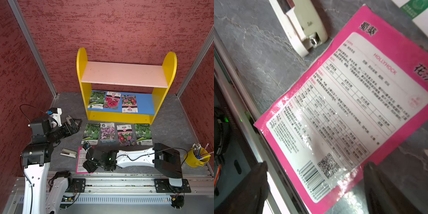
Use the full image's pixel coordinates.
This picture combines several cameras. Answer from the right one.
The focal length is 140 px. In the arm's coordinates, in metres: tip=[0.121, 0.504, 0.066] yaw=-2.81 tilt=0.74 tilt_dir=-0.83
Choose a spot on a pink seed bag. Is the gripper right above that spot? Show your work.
Pink seed bag: at (354, 106)
Spot straight below the gripper: (331, 155)
Gap right in the image ≈ 0.024 m
Gap up in the image ≈ 0.043 m
Image right, in the arm's axes = (cos(yaw), sin(yaw)) = (cos(-2.81), sin(-2.81)) = (-0.946, -0.326)
Image up, in the arm's axes = (-sin(yaw), cos(yaw)) = (0.326, -0.946)
Move = gap right * image right + gap up * image up = 0.024 * (-0.946, -0.326) + 0.043 * (0.326, -0.946) = (-0.009, -0.049) m
Target = tip + move = (0.121, 0.504) + (-0.009, -0.049) = (0.112, 0.455) m
Length of the move = sqrt((-0.009)^2 + (-0.049)^2) = 0.050 m
Lined up (within 0.02 m)? 0.050 >= 0.02, so no
